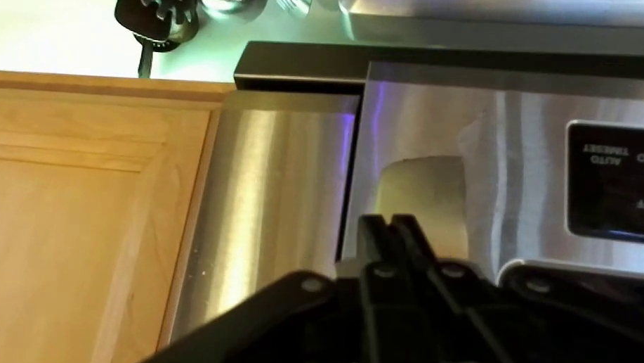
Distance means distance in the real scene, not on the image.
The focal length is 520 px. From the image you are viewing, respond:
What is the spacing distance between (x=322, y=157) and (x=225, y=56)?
53.0 centimetres

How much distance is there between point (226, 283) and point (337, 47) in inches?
6.02

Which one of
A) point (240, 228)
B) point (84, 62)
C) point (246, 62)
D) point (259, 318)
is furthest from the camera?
point (84, 62)

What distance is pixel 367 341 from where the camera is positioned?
0.10 meters

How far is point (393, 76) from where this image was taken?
27.4 cm

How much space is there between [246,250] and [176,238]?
0.347 feet

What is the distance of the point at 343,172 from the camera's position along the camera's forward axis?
0.27 meters

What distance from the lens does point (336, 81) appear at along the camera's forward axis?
290 mm

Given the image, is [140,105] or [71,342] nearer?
[71,342]

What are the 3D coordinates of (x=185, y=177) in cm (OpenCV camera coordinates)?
(-9.7, -0.3, 36.2)

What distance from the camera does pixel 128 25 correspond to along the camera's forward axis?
669 mm

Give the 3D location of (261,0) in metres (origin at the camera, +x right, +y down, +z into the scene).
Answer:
(-0.081, -0.238, 0.691)

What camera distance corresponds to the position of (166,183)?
0.36m

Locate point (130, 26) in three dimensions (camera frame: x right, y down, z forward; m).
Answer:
(-0.248, -0.200, 0.668)

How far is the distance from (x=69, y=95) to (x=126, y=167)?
0.281 ft

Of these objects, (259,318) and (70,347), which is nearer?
(259,318)

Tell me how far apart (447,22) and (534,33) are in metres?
0.09

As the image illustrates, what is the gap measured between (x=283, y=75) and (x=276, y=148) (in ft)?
0.15

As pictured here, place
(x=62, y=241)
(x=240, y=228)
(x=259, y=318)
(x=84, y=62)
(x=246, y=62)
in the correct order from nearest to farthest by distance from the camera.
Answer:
(x=259, y=318), (x=240, y=228), (x=246, y=62), (x=62, y=241), (x=84, y=62)

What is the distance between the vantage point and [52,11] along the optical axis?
2.935 ft

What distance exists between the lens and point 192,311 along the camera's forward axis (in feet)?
0.81

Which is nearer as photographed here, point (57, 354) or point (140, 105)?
point (57, 354)

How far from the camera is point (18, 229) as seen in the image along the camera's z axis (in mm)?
370
